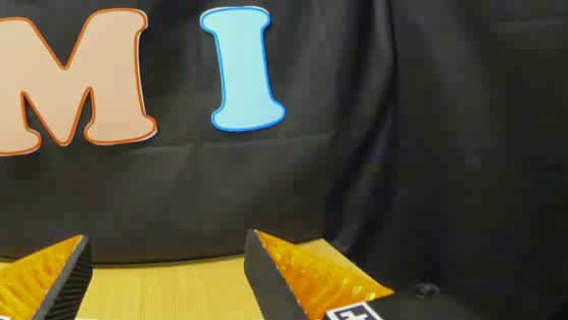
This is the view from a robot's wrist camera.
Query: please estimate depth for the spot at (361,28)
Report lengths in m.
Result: 0.753
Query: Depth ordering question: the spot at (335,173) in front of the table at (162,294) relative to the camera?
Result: No.
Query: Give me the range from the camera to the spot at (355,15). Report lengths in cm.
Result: 73.8
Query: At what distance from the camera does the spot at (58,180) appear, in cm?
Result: 51.9
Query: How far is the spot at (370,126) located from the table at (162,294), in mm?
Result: 617
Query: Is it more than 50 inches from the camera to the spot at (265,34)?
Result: No.
